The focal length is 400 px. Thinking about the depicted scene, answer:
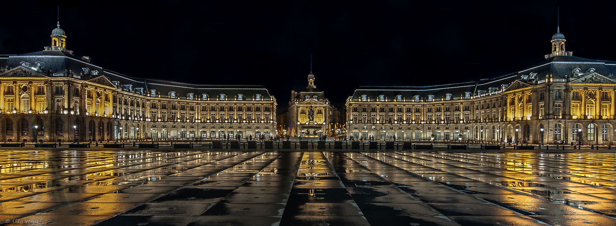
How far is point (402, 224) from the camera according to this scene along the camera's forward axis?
32.6 feet

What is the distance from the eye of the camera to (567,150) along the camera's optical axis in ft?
173

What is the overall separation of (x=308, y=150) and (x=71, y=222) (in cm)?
4016

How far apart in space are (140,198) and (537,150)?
51.3 meters

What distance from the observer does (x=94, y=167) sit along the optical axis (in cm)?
2488

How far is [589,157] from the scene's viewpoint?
131ft

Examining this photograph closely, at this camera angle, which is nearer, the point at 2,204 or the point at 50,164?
the point at 2,204

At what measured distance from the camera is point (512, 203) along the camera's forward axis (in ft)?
42.1

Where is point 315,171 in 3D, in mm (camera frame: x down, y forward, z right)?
(3393, 22797, 403)

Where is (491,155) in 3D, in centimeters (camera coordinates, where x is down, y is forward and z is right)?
(440, 4078, 1891)

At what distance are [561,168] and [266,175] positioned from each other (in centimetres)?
1916

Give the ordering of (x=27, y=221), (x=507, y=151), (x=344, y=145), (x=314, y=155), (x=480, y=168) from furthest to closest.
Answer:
1. (x=344, y=145)
2. (x=507, y=151)
3. (x=314, y=155)
4. (x=480, y=168)
5. (x=27, y=221)

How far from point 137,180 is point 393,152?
32.6 meters

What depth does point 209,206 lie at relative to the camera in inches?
484

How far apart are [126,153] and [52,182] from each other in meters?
23.7

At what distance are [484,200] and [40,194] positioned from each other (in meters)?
15.7

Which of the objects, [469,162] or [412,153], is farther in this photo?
[412,153]

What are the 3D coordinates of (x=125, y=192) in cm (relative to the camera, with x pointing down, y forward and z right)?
(298, 1480, -683)

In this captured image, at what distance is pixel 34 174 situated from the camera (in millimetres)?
20797

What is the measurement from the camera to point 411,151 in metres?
49.1

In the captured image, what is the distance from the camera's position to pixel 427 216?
10.9m

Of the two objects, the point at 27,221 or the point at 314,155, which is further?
the point at 314,155

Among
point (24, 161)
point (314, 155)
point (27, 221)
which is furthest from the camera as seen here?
point (314, 155)
